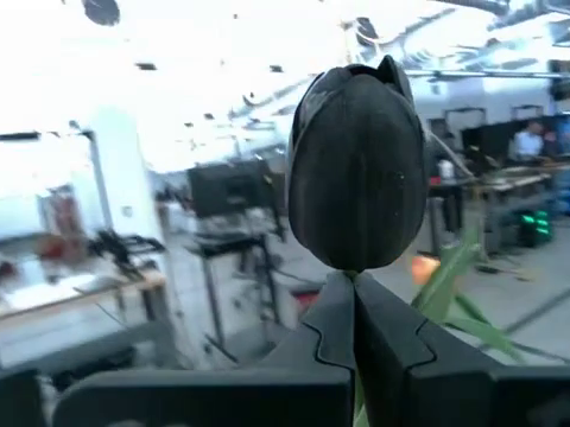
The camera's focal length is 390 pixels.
Q1. Please report how much more distance separates the camera from the point at (97, 269) than from the dark flower seen at (358, 166). Answer in feet. Spell it out.
A1. Nine feet.

Q2. Need the closer of the point at (246, 218) and the point at (397, 218) to the camera.
A2. The point at (397, 218).

Q3. What's nearer the camera in this picture, the point at (135, 361) or the point at (324, 346)?
A3. The point at (324, 346).

Q4. Now find how far the point at (97, 269) is from the dark flower seen at (358, 166). Answer in feet. Spell it out.
A4. Ten feet.

